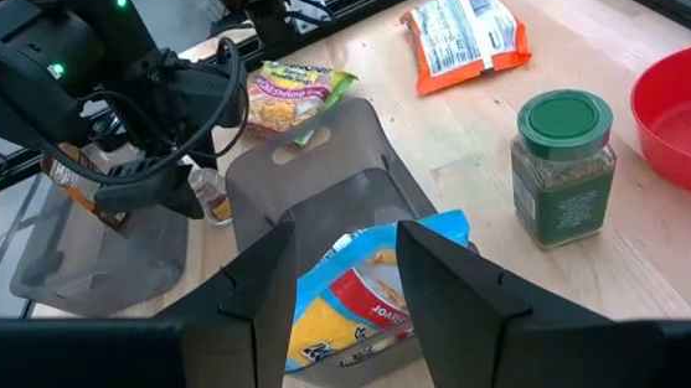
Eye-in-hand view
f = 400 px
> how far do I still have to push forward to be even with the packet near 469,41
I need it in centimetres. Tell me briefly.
34.2 centimetres more.
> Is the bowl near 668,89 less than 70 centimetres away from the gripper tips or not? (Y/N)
Y.
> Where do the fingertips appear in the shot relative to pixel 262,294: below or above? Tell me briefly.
The fingertips appear above pixel 262,294 in the shot.
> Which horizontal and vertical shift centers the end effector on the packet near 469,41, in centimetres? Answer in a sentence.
Slide 15.8 centimetres right and 3.3 centimetres up.
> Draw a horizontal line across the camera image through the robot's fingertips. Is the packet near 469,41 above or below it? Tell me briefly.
In the camera image, the packet near 469,41 is above the robot's fingertips.
